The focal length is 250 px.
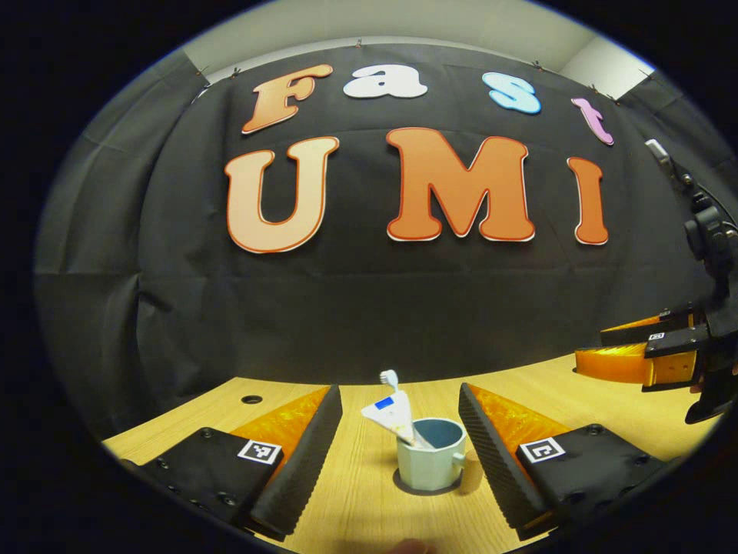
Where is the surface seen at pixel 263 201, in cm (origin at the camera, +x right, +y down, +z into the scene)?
(-25.9, -20.5, 53.4)

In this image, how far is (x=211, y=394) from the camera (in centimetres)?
47.2

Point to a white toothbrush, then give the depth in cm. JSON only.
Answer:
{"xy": [389, 377], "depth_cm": 25.1}

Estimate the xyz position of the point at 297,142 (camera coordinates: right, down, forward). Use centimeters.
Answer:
(-19.0, -38.3, 52.2)

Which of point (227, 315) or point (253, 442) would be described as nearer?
point (253, 442)

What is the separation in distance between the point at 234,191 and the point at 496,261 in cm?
68.8

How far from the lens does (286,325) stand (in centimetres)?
56.8

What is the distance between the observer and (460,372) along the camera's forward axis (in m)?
0.569

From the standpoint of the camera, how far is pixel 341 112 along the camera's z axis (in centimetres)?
51.7

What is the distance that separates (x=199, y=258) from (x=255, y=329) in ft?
0.869

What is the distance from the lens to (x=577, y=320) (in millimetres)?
533

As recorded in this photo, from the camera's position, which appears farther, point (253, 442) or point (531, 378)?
point (531, 378)

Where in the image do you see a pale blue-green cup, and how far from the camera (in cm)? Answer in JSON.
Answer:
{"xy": [430, 462], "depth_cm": 18.7}

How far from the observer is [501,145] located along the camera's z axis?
502 mm

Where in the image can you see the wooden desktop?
(360, 492)

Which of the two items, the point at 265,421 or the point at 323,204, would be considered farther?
the point at 323,204

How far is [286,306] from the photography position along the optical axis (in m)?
0.563

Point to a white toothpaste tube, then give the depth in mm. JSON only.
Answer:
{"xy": [389, 415], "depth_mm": 205}

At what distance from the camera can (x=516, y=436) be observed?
0.067 metres

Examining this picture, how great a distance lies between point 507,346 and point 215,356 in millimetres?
808

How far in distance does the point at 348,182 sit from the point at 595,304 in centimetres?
82.5
